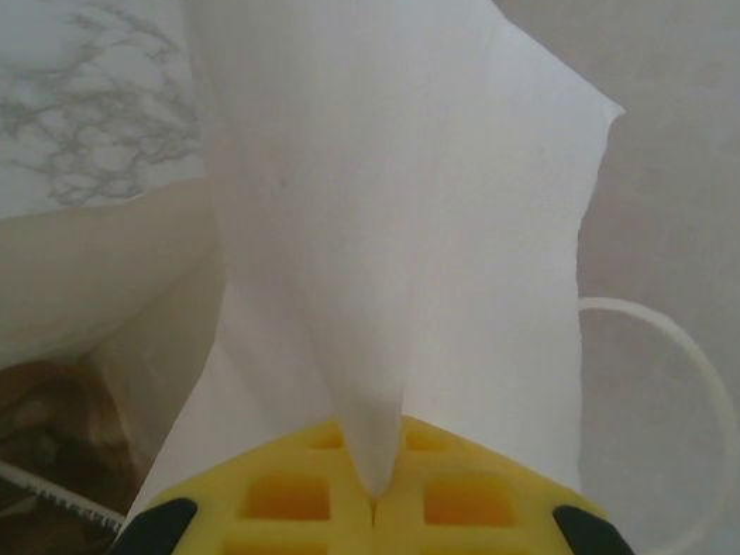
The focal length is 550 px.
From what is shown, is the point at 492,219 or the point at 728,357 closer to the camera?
the point at 492,219

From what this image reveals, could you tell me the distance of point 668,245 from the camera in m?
0.500

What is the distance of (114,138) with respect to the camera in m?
0.444

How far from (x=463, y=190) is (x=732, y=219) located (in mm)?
455

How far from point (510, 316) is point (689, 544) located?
19.59 inches

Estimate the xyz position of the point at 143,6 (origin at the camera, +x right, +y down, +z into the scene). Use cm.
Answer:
(-21.4, -25.5, 51.2)

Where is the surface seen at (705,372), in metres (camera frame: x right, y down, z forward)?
(0.293, 0.083, 0.479)

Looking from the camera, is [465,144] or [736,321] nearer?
[465,144]

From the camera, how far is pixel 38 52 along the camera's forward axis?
1.394 feet

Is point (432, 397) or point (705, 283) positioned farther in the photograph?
point (705, 283)

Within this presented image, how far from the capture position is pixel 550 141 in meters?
0.124

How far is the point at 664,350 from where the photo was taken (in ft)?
1.645

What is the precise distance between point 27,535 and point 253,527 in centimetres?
32.7

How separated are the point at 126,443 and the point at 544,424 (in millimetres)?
278

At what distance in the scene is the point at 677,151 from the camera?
0.494 meters

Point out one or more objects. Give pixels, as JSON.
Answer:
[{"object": "white paper bag", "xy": [401, 219]}]

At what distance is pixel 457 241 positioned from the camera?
0.114 m

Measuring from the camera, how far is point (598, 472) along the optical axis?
0.543m
